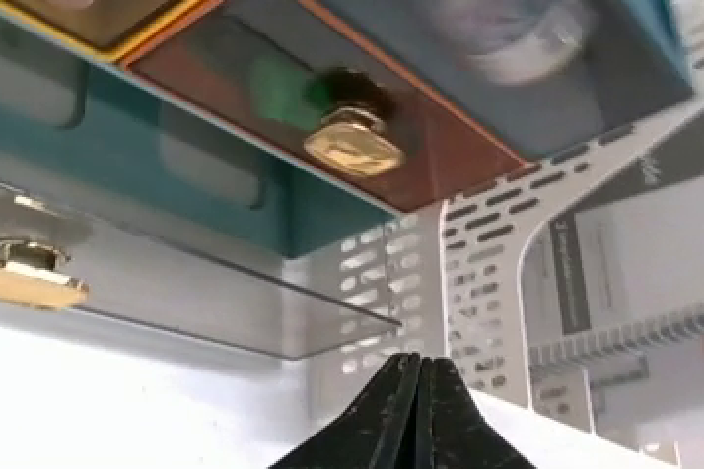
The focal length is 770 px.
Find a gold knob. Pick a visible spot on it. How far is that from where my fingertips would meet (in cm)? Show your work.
Where the fingertips would meet: at (415, 371), depth ≈ 14.9 cm
Gold knob: at (16, 274), depth ≈ 24.3 cm
Ahead = object depth − fingertip depth = 24.3 − 14.9 = 9.4 cm
Right of the fingertips ≈ -13.0 cm
Down from the fingertips ≈ -2.0 cm
Total distance = √(ahead² + right² + down²) = √(9.4² + (-13.0)² + (-2.0)²) = 16.2 cm
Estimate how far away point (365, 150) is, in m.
0.300
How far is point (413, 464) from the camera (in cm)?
9.6
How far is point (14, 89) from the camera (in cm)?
31.5
